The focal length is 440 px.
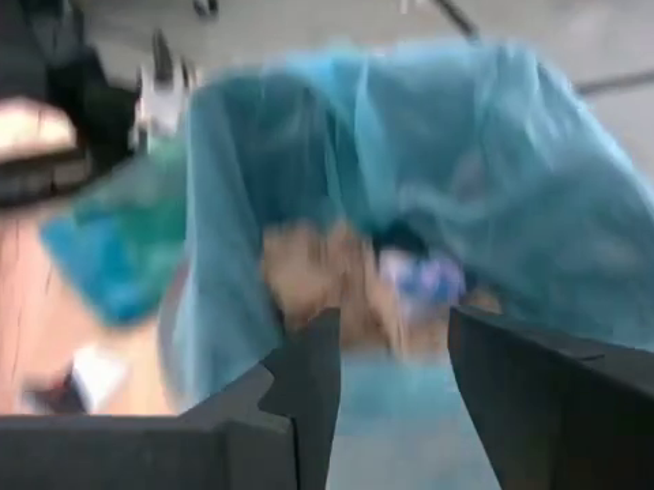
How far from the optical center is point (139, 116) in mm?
478

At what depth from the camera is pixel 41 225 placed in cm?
47.5

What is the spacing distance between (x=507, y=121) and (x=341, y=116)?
0.090m

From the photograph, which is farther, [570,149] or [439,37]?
[439,37]

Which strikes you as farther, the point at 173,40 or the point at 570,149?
the point at 173,40

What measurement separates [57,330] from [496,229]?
38.4 cm

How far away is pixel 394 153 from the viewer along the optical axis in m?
0.258

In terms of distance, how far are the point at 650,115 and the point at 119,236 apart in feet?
6.749

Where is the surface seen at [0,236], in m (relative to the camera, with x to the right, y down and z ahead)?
(-0.333, -0.009, 0.468)

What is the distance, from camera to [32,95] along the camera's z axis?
1.266 ft

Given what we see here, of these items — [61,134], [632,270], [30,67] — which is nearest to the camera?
[632,270]

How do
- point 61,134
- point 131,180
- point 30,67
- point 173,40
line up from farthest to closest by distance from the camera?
point 173,40 → point 61,134 → point 131,180 → point 30,67

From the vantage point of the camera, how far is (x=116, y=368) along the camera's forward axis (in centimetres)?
38.5

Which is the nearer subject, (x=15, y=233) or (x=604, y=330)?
(x=604, y=330)

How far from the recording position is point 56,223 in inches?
16.77

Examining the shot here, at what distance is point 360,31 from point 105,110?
1.870 meters

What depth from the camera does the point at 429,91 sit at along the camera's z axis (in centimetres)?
24.0

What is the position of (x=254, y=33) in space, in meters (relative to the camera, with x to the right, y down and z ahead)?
(-0.327, -0.960, 2.024)

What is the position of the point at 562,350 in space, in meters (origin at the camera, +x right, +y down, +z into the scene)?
(0.035, 0.016, 0.062)

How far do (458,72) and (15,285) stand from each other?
0.437 metres

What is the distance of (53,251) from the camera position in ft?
1.394

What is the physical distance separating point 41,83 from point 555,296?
418 millimetres

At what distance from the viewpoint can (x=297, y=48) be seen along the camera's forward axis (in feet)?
6.432
